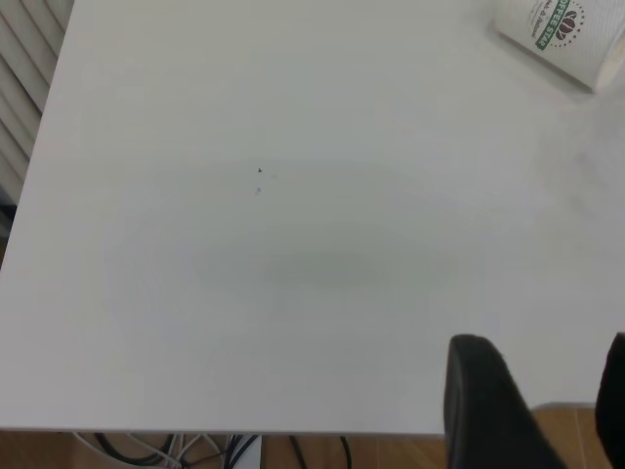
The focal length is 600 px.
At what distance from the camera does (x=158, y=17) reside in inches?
24.80

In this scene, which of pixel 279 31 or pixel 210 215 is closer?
pixel 210 215

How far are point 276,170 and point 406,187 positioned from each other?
119 mm

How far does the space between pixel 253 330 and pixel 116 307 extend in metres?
0.115

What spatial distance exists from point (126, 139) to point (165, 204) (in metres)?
0.083

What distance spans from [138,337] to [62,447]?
1.115 m

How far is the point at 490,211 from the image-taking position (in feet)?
1.713

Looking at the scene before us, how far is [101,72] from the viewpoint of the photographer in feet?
1.969

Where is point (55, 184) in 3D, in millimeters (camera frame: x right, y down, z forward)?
(-239, -52, 547)

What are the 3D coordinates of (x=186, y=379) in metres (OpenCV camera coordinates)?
(-0.104, 0.108, 0.468)

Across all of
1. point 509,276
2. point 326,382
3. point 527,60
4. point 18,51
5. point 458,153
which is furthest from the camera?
point 18,51

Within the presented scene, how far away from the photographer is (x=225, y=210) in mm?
531

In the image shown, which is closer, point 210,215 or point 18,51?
point 210,215

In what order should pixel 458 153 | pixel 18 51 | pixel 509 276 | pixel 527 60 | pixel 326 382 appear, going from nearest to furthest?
pixel 326 382, pixel 509 276, pixel 458 153, pixel 527 60, pixel 18 51

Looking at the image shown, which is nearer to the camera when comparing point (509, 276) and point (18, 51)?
point (509, 276)

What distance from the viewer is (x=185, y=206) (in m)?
0.534

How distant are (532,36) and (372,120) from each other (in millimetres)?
173

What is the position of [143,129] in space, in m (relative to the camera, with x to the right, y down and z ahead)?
(-0.167, -0.107, 0.570)

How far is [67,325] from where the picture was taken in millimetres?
489

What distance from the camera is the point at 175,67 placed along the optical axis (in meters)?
0.601

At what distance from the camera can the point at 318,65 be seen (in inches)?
23.48

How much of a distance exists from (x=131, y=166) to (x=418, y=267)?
0.276 metres

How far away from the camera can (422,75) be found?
58.7 centimetres
